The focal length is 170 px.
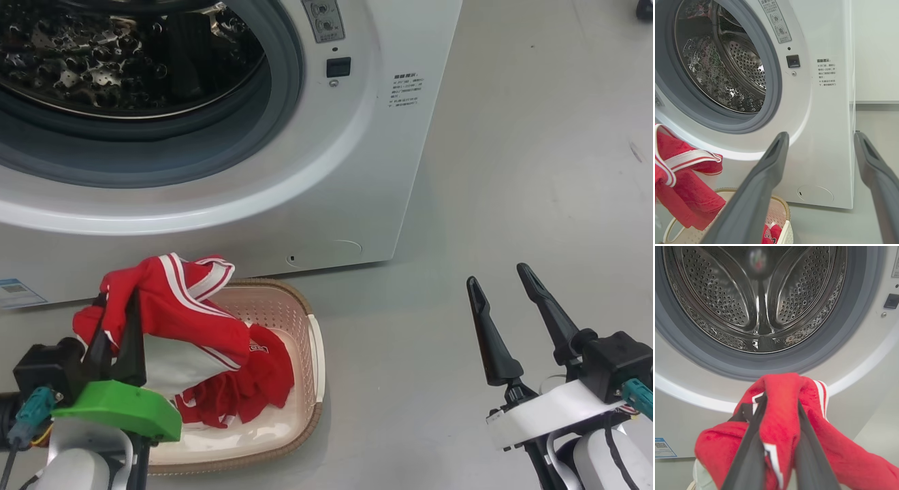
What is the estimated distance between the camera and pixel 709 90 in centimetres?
53.6

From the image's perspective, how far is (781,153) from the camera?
8.6cm

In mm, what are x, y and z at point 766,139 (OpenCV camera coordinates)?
(-23, 41, 405)

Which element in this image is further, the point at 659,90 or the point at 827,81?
the point at 659,90

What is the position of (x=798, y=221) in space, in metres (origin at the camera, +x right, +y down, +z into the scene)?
(0.060, 0.285, 0.470)

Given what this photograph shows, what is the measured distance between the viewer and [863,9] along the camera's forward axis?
1.883 ft

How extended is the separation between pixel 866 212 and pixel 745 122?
0.41 metres

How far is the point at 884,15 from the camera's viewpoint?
0.55 meters

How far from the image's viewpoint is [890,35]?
581 mm

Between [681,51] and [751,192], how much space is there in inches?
19.38

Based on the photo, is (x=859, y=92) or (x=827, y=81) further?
(x=859, y=92)

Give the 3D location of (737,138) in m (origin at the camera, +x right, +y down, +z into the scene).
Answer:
(-0.095, 0.040, 0.437)

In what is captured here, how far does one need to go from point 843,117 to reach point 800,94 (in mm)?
87

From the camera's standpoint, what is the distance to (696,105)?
1.490 ft

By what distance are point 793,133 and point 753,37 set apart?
0.630 ft

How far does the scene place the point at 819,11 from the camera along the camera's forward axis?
20.4 centimetres

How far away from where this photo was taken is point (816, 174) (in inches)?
15.31

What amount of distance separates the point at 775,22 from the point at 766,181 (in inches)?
9.71

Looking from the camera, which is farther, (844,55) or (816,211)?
(816,211)

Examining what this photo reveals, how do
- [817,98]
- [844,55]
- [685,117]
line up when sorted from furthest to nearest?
1. [685,117]
2. [817,98]
3. [844,55]

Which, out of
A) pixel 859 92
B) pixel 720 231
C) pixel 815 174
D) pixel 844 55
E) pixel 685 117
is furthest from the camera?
pixel 859 92

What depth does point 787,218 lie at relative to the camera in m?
0.35

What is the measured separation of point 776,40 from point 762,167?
0.782 feet
